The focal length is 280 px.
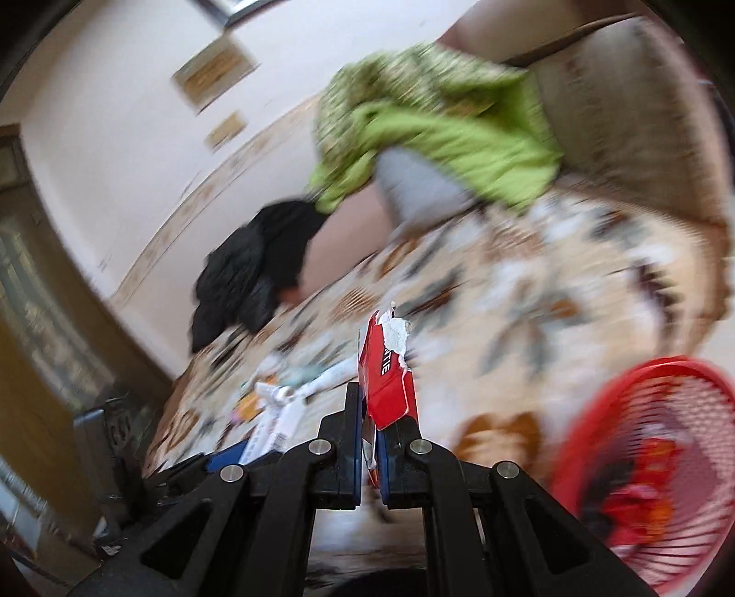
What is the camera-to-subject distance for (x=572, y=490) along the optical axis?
14.3 centimetres

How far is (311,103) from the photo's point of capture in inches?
33.75

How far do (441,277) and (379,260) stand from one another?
278 millimetres

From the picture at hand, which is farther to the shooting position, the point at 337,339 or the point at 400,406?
the point at 337,339

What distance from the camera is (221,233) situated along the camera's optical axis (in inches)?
41.45

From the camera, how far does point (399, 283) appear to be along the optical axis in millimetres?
543

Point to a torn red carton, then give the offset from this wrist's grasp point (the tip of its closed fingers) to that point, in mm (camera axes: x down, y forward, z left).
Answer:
[388,377], offset (-14, -24, -9)

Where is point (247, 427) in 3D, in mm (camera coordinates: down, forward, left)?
(209, 479, 219)

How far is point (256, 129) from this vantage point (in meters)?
0.881

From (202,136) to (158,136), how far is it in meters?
0.244

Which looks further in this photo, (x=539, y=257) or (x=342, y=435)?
(x=539, y=257)

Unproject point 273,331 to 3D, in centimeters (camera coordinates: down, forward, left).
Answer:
(4.1, 79.4, 26.0)

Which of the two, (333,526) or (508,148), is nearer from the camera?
(333,526)

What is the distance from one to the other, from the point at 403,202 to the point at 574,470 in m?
0.679

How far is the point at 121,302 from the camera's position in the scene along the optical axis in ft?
3.604

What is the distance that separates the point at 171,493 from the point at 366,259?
2.465 ft

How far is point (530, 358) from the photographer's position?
0.262 meters

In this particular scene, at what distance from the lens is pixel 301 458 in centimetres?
7.3
